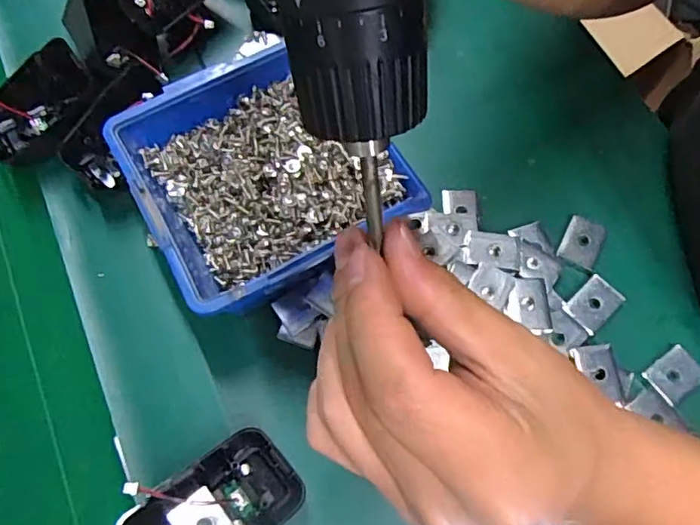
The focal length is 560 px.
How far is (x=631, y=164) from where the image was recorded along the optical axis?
0.32 m

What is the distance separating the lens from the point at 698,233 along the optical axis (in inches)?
11.93

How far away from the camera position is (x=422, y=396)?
0.14 m

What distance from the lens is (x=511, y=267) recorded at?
0.942 feet

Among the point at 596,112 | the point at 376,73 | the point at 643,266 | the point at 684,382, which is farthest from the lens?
the point at 596,112

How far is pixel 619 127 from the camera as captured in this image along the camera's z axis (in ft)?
1.10

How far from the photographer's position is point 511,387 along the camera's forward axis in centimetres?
16.8

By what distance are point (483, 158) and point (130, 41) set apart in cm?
22.1

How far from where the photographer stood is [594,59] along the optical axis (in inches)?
13.99

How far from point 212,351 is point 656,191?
25.9 cm

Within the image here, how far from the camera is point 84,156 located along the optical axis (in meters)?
0.31

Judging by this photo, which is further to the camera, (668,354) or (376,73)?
(668,354)

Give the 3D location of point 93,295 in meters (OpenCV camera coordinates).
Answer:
(-0.135, 0.017, 0.296)

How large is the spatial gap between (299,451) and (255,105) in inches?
6.85

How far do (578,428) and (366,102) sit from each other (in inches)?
4.57

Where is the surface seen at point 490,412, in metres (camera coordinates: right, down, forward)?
(0.036, 0.039, 0.146)

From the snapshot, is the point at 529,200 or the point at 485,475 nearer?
the point at 485,475

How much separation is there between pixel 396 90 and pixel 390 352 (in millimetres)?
64

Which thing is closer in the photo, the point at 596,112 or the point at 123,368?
the point at 123,368

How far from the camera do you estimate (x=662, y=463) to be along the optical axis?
7.54 inches

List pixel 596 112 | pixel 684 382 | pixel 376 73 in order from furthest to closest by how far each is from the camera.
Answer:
pixel 596 112 > pixel 684 382 > pixel 376 73

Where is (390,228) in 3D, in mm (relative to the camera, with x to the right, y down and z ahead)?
(12, -10, 173)

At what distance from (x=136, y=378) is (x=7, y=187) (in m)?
0.15
